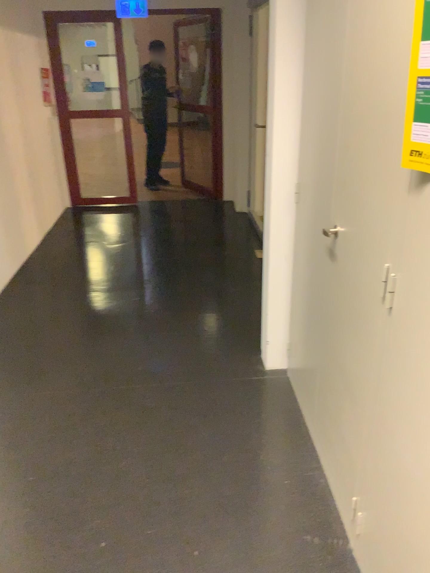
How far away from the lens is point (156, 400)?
2.29m

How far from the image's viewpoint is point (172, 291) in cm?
350

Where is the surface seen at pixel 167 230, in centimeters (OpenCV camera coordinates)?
(-47, -51, 486)

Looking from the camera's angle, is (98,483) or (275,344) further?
(275,344)

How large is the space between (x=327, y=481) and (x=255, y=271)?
2.22 metres

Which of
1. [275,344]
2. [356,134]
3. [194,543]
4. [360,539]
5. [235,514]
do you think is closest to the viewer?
[356,134]

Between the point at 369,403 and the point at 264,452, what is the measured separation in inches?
30.6

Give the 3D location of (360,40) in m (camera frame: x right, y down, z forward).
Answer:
(0.40, -0.66, 1.31)

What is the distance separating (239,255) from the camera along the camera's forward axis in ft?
13.7

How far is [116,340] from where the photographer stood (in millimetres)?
2834

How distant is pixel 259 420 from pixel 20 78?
3571mm

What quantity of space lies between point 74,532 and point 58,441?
477mm

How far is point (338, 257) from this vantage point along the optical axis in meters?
1.56

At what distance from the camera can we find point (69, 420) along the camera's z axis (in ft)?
7.09

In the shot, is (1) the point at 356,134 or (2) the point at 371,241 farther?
(1) the point at 356,134

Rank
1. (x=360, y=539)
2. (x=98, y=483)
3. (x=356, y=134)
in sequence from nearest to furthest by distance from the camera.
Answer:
1. (x=356, y=134)
2. (x=360, y=539)
3. (x=98, y=483)

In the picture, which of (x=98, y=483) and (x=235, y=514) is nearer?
(x=235, y=514)

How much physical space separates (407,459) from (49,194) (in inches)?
183

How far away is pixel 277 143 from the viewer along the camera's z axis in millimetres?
2082

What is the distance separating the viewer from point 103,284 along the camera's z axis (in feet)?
11.9

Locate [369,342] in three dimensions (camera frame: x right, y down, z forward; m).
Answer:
(0.43, 0.17, 1.30)

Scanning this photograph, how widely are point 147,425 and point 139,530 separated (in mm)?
531

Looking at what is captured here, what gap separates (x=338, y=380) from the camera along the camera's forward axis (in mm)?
1610
